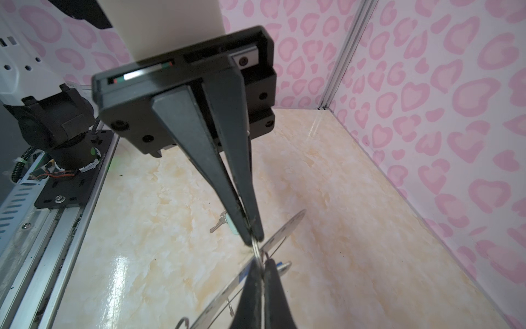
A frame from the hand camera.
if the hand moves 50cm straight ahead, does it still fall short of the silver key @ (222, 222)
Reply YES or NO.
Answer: NO.
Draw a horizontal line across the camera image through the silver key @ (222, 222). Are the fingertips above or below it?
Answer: Below.
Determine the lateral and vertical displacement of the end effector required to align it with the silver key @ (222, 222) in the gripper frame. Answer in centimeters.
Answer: Left by 7.9cm; down by 16.7cm.
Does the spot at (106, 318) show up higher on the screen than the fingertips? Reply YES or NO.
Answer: NO.
